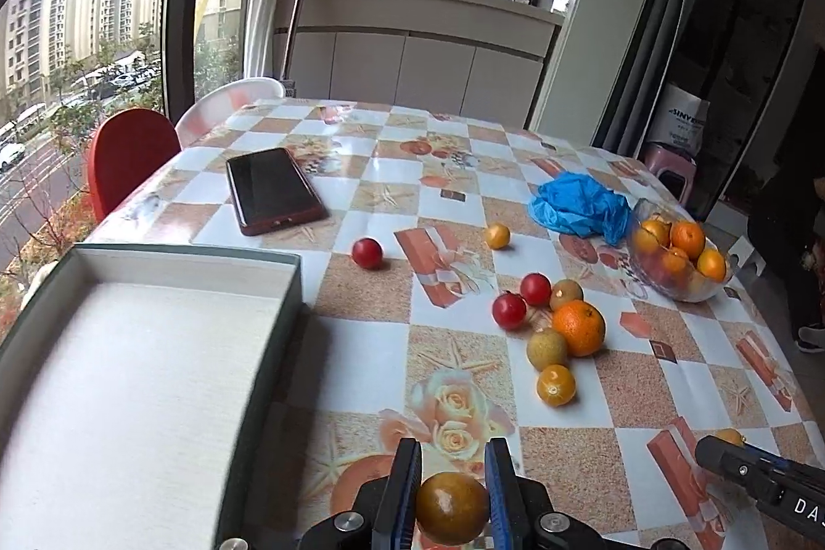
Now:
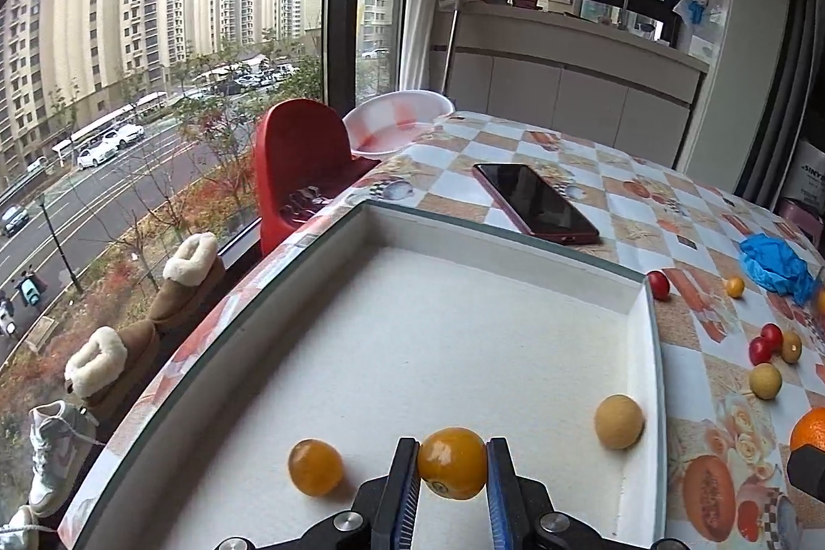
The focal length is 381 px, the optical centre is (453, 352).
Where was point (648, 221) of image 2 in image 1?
[409, 180]
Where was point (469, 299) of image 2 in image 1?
[153, 314]
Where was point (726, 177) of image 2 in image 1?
[581, 126]
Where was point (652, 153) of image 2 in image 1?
[503, 110]
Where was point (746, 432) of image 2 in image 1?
[457, 418]
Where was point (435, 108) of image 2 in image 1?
[269, 93]
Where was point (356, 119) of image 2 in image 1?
[194, 117]
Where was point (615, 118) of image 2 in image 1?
[462, 79]
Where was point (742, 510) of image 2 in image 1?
hidden
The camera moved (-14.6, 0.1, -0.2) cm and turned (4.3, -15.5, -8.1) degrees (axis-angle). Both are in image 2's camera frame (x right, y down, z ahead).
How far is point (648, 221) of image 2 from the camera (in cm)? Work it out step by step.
Same point in image 1: (409, 180)
Lens distortion: too large to triangulate
Estimated depth ≈ 38.1 cm
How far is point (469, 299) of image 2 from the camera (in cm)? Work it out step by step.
Same point in image 1: (153, 314)
Lens distortion: too large to triangulate
Estimated depth ≈ 24.5 cm
